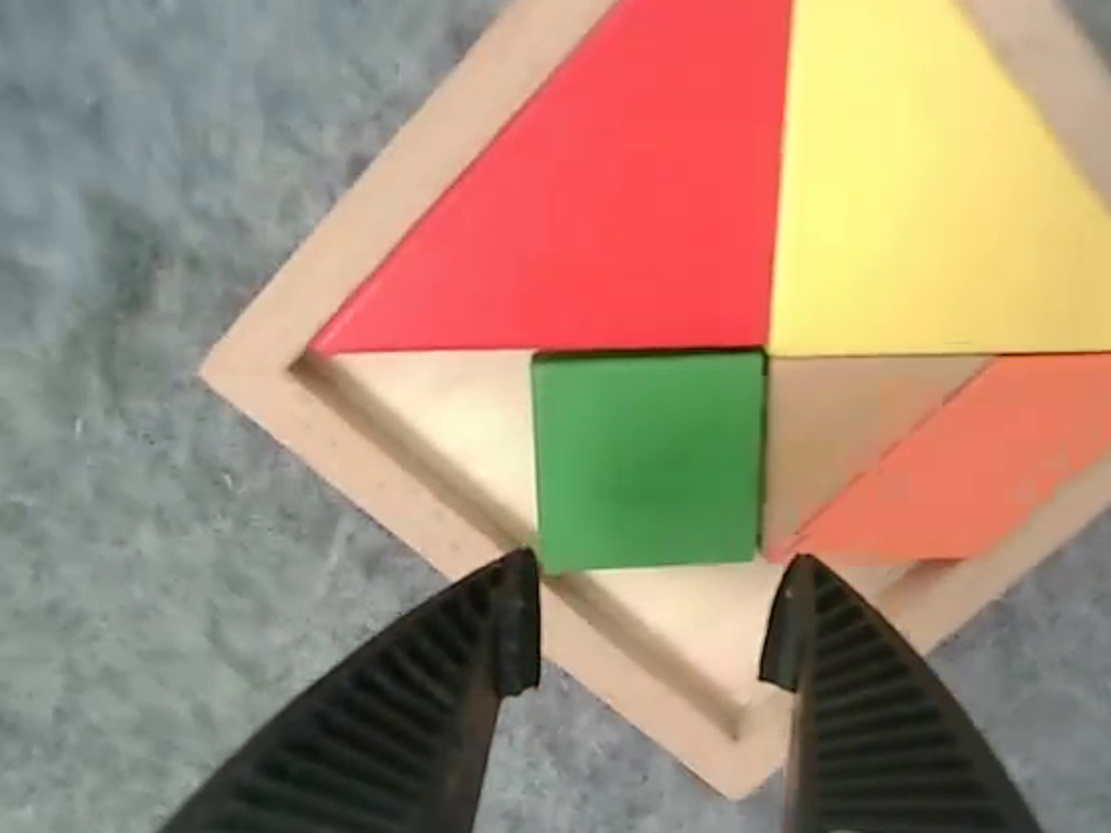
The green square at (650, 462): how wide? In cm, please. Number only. 3.6
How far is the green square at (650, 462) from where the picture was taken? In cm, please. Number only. 14.2
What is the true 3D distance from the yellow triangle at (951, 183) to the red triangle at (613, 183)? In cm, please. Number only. 4.9
